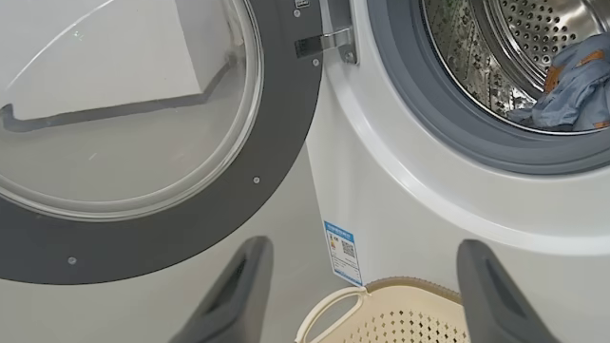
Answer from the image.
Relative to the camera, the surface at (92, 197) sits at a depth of 456 millimetres.
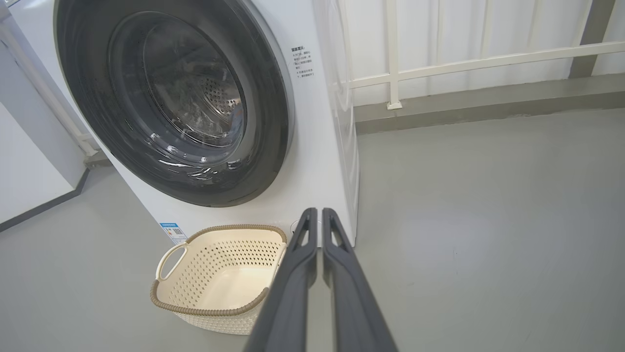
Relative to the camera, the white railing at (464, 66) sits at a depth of 1072 millimetres.
